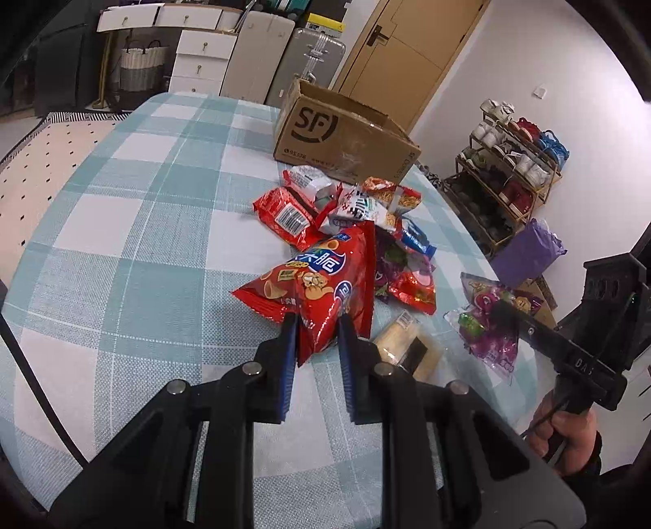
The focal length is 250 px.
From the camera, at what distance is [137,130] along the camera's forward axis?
30.6 cm

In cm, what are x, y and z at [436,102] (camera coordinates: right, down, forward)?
(150.1, -195.9, 247.0)

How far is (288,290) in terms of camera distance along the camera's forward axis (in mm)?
132

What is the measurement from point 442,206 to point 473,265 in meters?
0.22

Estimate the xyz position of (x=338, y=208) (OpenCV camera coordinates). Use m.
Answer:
(0.022, -0.054, 0.272)

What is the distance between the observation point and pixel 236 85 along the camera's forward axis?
1481mm

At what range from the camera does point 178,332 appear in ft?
0.54

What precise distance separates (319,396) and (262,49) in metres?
1.99

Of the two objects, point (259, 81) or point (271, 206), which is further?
point (259, 81)

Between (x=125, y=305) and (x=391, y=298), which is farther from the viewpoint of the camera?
(x=391, y=298)

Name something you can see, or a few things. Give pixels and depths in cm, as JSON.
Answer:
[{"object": "shoe rack", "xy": [513, 171], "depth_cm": 138.9}, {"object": "pale wrapped pack", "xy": [401, 338], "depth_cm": 22.5}, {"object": "red crisp bag", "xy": [326, 281], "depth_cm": 13.3}, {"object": "open cardboard box", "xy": [342, 134], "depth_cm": 36.6}]

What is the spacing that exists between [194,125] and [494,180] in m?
2.15

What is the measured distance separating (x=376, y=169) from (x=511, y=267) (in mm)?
1683

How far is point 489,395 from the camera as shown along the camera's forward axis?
23.8 cm

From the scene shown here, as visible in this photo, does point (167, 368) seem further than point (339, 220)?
No

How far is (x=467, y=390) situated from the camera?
6.2cm

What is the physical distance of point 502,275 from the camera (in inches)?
59.32

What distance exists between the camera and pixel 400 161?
40.9 cm
